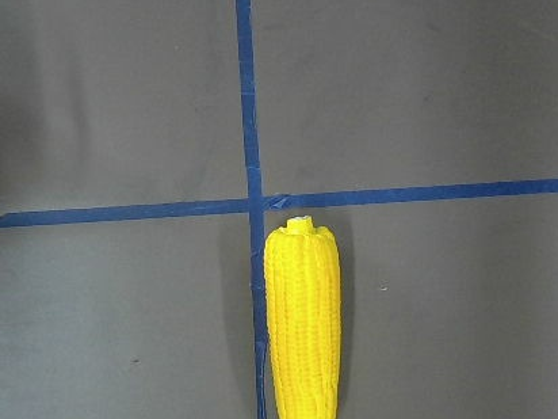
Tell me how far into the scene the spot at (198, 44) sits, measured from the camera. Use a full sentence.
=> The estimated depth of the spot at (198, 44) from the camera is 427 mm.
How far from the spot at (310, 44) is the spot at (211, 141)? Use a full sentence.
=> Measured point to point, the spot at (211, 141) and the spot at (310, 44) are 94 mm apart.
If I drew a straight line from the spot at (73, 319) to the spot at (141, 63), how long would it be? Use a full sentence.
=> The segment joining the spot at (73, 319) and the spot at (141, 63) has a length of 185 mm.
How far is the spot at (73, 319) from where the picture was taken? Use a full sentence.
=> The distance from the camera to the spot at (73, 319) comes out to 437 mm.
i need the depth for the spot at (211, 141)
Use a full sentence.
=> The depth of the spot at (211, 141) is 435 mm.
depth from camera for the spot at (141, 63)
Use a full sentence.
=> The spot at (141, 63) appears at a camera distance of 424 mm.
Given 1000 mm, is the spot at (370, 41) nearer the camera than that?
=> yes
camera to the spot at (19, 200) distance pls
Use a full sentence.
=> In camera coordinates, the spot at (19, 200) has a depth of 424 mm.
